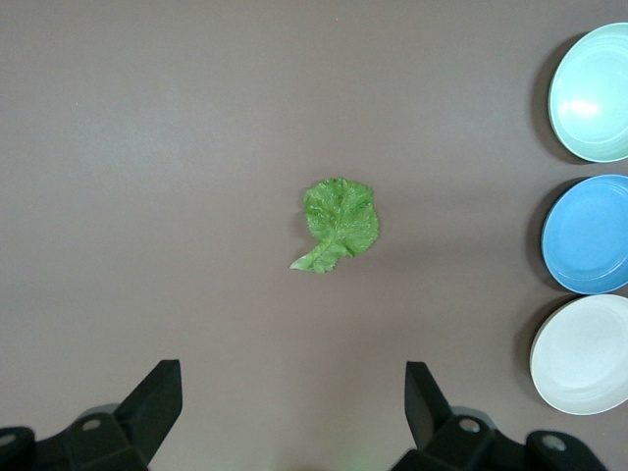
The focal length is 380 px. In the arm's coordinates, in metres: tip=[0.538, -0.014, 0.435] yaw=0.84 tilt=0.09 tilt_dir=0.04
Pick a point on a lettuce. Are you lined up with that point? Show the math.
Lettuce: at (339, 210)
Where the gripper would land: (292, 236)
Gap right in the image ≈ 0.073 m
Gap up in the image ≈ 0.040 m
Image right, in the arm's axes = (cos(yaw), sin(yaw)) = (cos(0.84), sin(0.84)) = (0.667, 0.745)
Image up, in the arm's axes = (-sin(yaw), cos(yaw)) = (-0.745, 0.667)
Move = gap right * image right + gap up * image up = 0.073 * (0.667, 0.745) + 0.040 * (-0.745, 0.667) = (0.019, 0.081) m
Goal = tip + move = (0.538, -0.014) + (0.019, 0.081) = (0.557, 0.067) m
Length of the move = sqrt(0.019^2 + 0.081^2) = 0.083 m
Lined up (within 0.02 m)? 0.083 >= 0.02, so no
